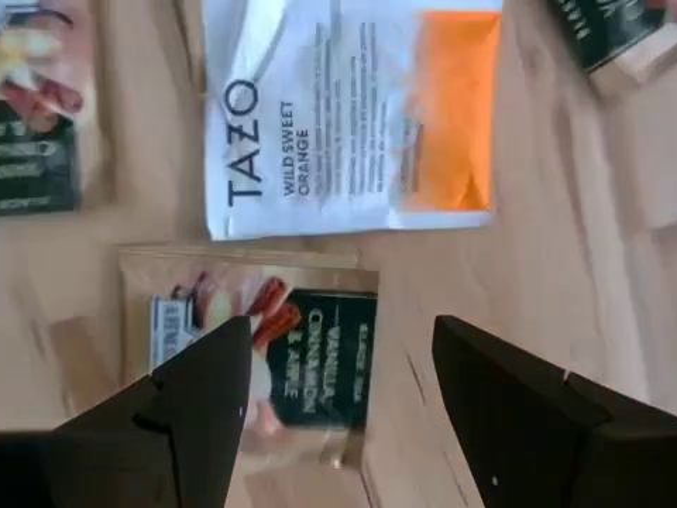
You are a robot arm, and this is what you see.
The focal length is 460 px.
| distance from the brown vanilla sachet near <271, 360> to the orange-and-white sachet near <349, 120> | 2.9 in |
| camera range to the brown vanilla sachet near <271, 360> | 5.3 in |
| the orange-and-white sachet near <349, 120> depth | 5.0 in |
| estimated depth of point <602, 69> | 5.3 in |
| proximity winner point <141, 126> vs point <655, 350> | point <141, 126> |
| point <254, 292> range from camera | 5.3 in |
